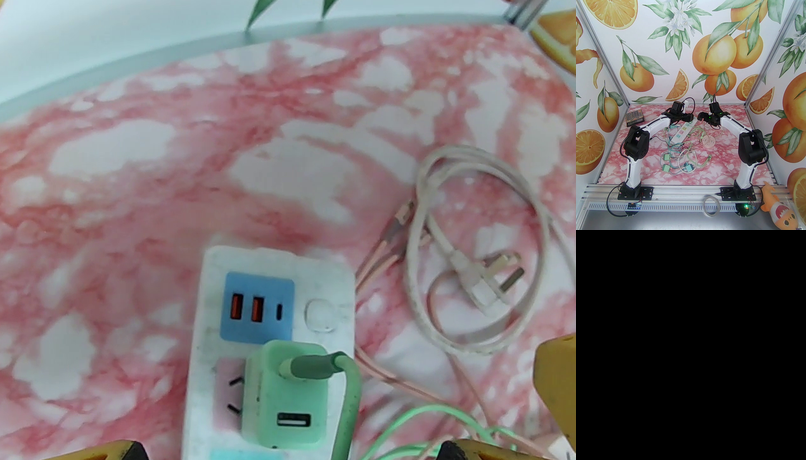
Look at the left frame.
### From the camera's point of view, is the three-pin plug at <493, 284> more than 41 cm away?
no

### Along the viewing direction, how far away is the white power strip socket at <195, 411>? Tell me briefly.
Maybe 17.3 cm.

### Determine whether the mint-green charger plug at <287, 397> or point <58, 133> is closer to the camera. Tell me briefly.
The mint-green charger plug at <287, 397> is in front.

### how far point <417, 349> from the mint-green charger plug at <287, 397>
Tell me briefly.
About 12.8 cm, straight-line.

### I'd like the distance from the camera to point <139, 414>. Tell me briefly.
19.2 cm from the camera.

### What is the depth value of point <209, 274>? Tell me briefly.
20.2 cm from the camera.

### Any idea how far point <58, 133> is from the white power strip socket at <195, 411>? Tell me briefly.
~19.7 cm

